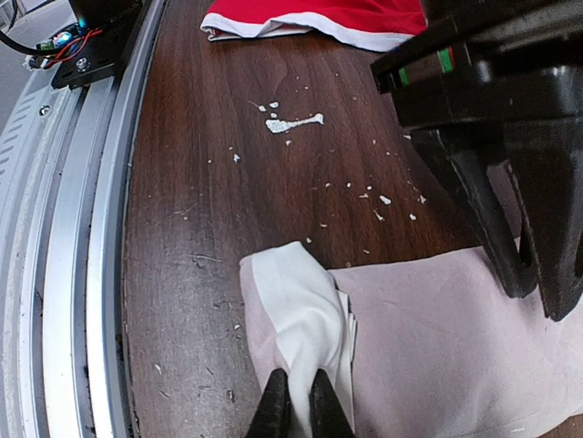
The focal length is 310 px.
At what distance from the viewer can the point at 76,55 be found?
0.192 metres

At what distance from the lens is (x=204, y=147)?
158 millimetres

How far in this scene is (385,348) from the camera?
105 millimetres

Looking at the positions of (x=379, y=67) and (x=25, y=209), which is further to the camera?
(x=25, y=209)

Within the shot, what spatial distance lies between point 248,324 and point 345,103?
0.133m

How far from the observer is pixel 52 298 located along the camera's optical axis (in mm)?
117

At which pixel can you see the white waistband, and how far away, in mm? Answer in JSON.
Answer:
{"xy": [301, 319], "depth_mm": 97}

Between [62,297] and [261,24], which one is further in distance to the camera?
[261,24]

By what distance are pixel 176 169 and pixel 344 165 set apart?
8.7 cm

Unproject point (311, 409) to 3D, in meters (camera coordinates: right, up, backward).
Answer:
(0.004, -0.056, -0.078)

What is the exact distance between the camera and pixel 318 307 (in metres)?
0.100

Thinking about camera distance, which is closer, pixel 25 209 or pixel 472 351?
pixel 472 351

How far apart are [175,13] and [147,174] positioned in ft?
0.642

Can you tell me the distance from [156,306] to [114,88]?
6.41 inches

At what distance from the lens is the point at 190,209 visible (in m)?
0.141

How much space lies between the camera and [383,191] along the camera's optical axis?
14.6 centimetres

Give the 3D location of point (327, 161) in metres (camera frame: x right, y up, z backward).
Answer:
(0.016, 0.028, -0.154)

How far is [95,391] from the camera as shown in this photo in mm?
100
